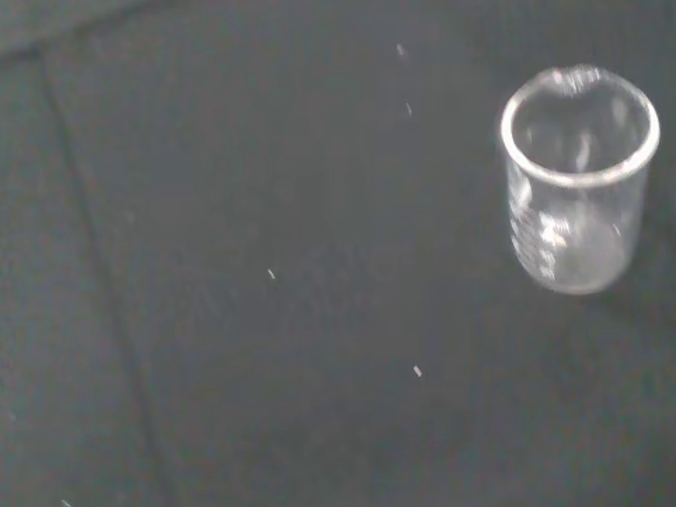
Query: is the spot at (363, 258) behind the spot at (651, 350) depth-wise
Write 1 for yes and 0 for no.
Result: 1
Query: is the spot at (272, 165) behind the spot at (340, 423) depth-wise
Write 1 for yes and 0 for no.
Result: 1
Query: how far away is the spot at (17, 419) from the camera in this shot
I need it in millimetres. Number only.
Result: 372
Query: How far away from the viewer does the spot at (169, 465) sit? I need it in millimetres. Number only.
Result: 346
Query: Give me the depth of the spot at (404, 380). I need it in millimetres. Number only.
Result: 346
Query: What distance is there between the spot at (651, 350) and the spot at (363, 258)? I need it in millimetres. Number only.
Result: 127
